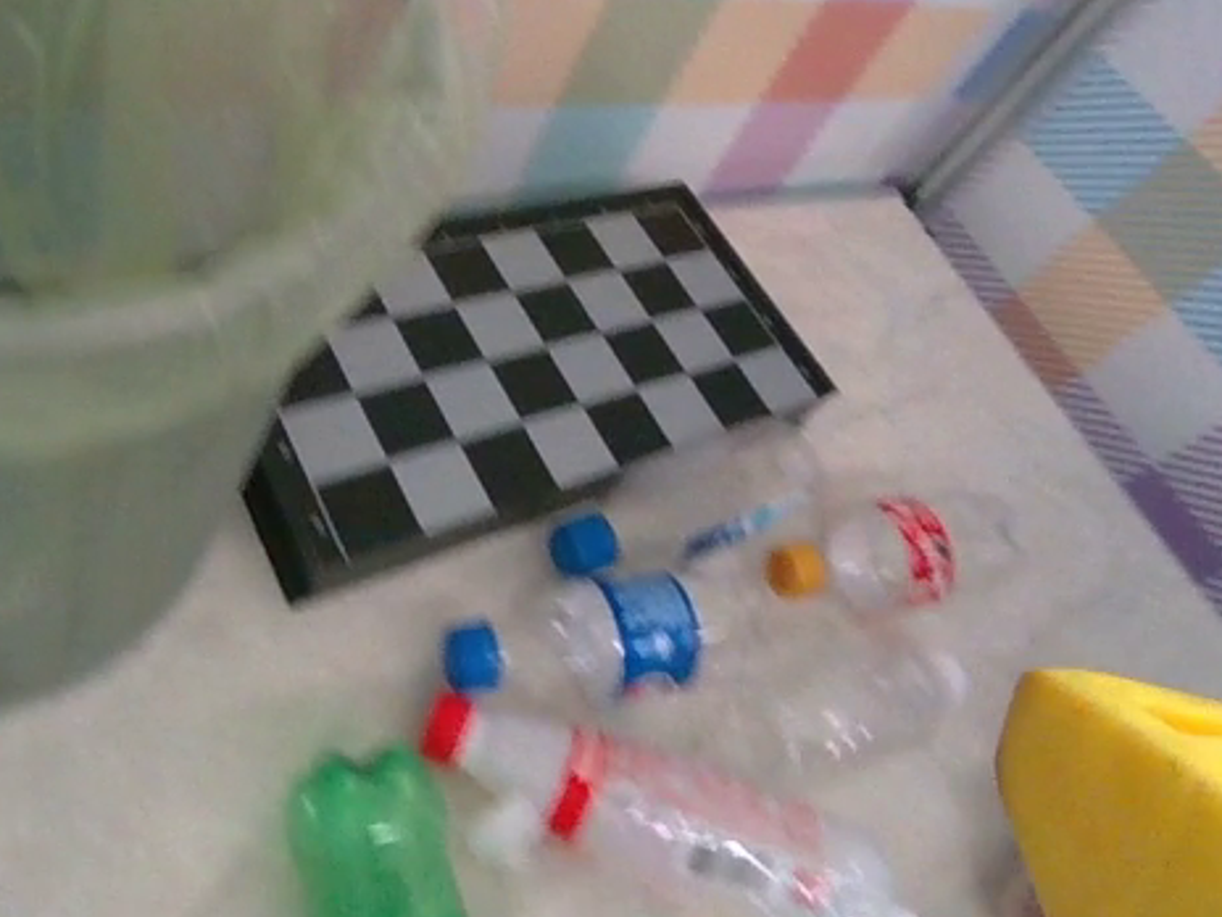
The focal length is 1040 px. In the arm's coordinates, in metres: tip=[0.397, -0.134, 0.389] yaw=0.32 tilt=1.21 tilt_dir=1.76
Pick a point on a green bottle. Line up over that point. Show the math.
Green bottle: pixel (367, 823)
Where the gripper would land: below the image
Offset right in the image ≈ 0.063 m
Offset up in the image ≈ 0.085 m
Image right, in the arm's axes = (cos(yaw), sin(yaw)) = (cos(0.32), sin(0.32)) = (0.949, 0.315)
Image up, in the arm's axes = (-sin(yaw), cos(yaw)) = (-0.315, 0.949)
Move = offset right × image right + offset up × image up = 0.063 × (0.949, 0.315) + 0.085 × (-0.315, 0.949) = (0.033, 0.101) m
Target = tip + move = (0.397, -0.134) + (0.033, 0.101) = (0.430, -0.033) m
Distance to move = √(0.033² + 0.101²) = 0.106 m
Lined up to begin with (within 0.02 m)? 0.106 ≥ 0.02, so no
